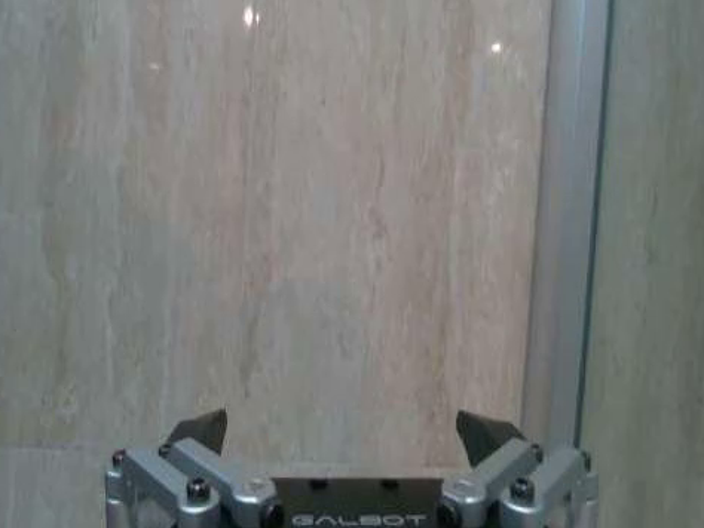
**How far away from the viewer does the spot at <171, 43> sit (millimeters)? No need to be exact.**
The depth is 394 mm.

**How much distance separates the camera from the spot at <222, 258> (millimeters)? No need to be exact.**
It's about 416 mm away.

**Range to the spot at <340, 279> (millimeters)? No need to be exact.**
Estimated at 433 mm.

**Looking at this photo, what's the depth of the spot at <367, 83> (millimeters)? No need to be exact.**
Looks like 430 mm.

